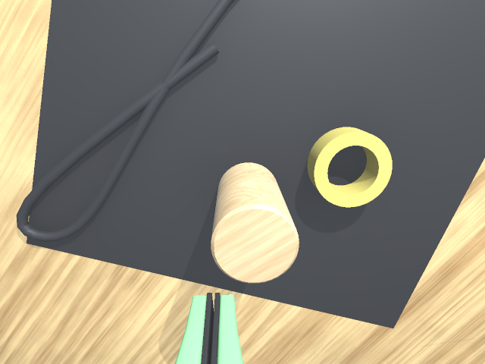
Query: If I'm looking through this camera, how far away is the cylinder at (252, 226)? Roughly is fine. Don't use digits.
Result: Six inches
Query: If I'm looking through this camera, how far away is the spot at (135, 312)? Roughly is fine. Don't use digits.
Result: Ten inches
Query: If I'm looking through this camera, how far away is the spot at (181, 331)? Roughly is fine. Don't use digits.
Result: Ten inches
